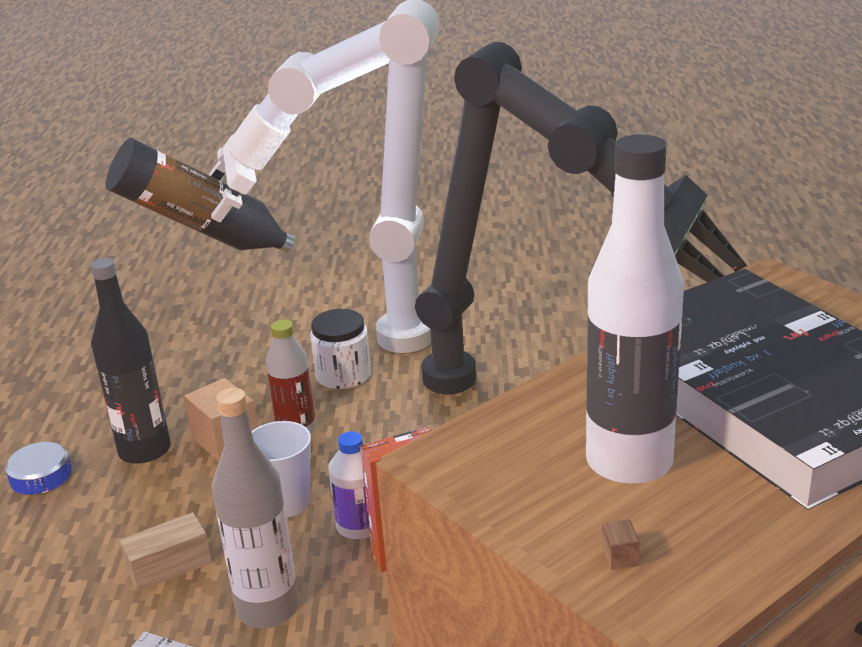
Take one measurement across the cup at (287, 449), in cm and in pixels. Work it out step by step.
Real span ≈ 11.5 cm
Endpoints: (275, 421), (309, 501)
Apparent span = √((309 − 275)² + (501 − 421)²) = 87 px
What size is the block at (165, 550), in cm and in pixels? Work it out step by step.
Real span ≈ 10.0 cm
Endpoints: (126, 566), (205, 535)
Apparent span = √((205 − 126)² + (566 − 535)²) = 85 px
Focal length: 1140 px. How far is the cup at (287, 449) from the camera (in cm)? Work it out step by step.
Distance = focal length × real span ÷ apparent span = 1140 × 11.5 ÷ 87 = 150.7 cm
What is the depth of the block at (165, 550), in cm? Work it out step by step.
Distance = focal length × real span ÷ apparent span = 1140 × 10.0 ÷ 85 = 134.1 cm
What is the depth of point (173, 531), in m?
1.42
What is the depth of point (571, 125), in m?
1.36
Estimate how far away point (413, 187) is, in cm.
172.2
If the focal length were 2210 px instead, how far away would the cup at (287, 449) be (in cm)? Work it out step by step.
Distance = focal length × real span ÷ apparent span = 2210 × 11.5 ÷ 87 = 292.1 cm
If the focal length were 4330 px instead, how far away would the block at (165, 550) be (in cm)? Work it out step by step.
Distance = focal length × real span ÷ apparent span = 4330 × 10.0 ÷ 85 = 509.4 cm
